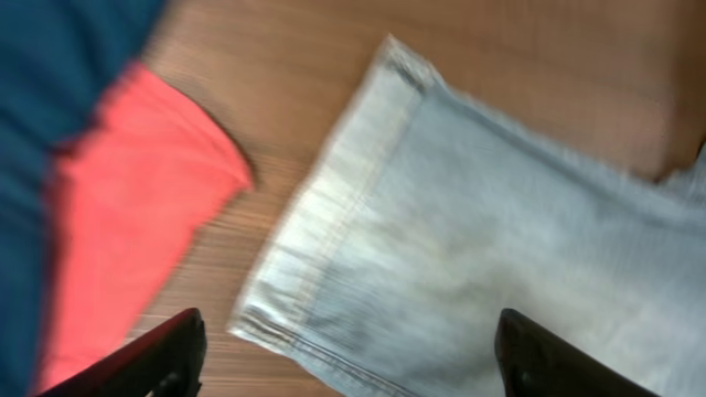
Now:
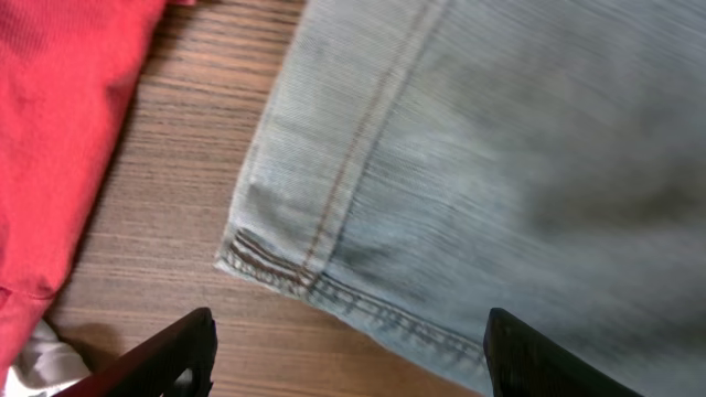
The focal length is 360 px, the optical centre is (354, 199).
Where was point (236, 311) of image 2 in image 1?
[234, 369]
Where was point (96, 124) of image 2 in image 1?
[177, 244]
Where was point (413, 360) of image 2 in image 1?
[348, 394]
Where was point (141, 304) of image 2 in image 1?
hidden
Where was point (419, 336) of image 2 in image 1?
[352, 376]
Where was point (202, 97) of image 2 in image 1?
[241, 232]
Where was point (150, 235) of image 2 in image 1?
hidden
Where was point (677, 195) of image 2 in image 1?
[474, 284]
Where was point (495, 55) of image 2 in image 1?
[386, 218]
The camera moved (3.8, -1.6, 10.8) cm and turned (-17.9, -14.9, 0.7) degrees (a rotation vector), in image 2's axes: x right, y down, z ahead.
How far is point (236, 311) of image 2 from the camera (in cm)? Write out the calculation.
In image 1: (234, 369)
Lens distortion: small
Without the rotation = (234, 369) rotated by (17.9, 14.9, -0.7) degrees = (339, 241)
Shift in x = 339 − 236 = 103 px
Pixels from centre = 339 − 354 = -15 px
Depth = (focal length × move right − pixels from centre × move ahead) / shift = (360 × 3.8 − (-15) × 10.8) / 103 = (1368 − (-162)) / 103 = 1530 / 103 = 14.9 cm
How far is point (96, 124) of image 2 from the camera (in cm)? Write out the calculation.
In image 1: (177, 244)
Lens distortion: small
Without the rotation = (177, 244) rotated by (17.9, 14.9, -0.7) degrees = (282, 132)
Shift in x = 282 − 96 = 186 px
Pixels from centre = 282 − 354 = -72 px
Depth = (focal length × move right − pixels from centre × move ahead) / shift = (360 × 3.8 − (-72) × 10.8) / 186 = (1368 − (-777.6)) / 186 = 2145.6 / 186 = 11.5 cm
